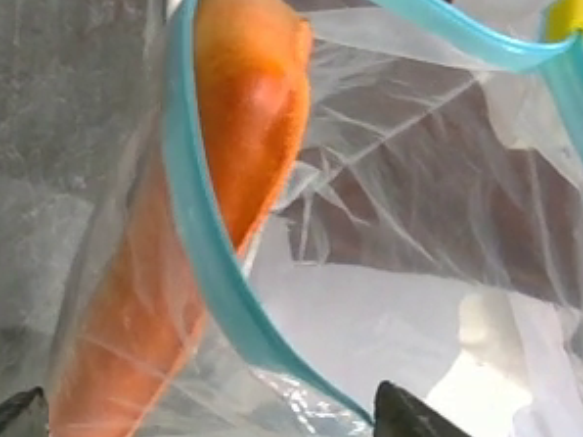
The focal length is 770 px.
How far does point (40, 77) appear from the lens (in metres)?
0.32

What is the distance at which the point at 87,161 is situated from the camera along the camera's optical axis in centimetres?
38.1

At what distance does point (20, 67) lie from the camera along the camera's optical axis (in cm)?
30.6

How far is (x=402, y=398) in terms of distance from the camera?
0.433ft

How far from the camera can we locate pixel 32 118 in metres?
0.32

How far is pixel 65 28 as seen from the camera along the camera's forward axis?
334mm

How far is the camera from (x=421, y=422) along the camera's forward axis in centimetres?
11.8

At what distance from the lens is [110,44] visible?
1.252ft

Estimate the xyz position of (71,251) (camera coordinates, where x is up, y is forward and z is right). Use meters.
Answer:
(-0.017, 0.383, -0.112)

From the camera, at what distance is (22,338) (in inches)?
13.74
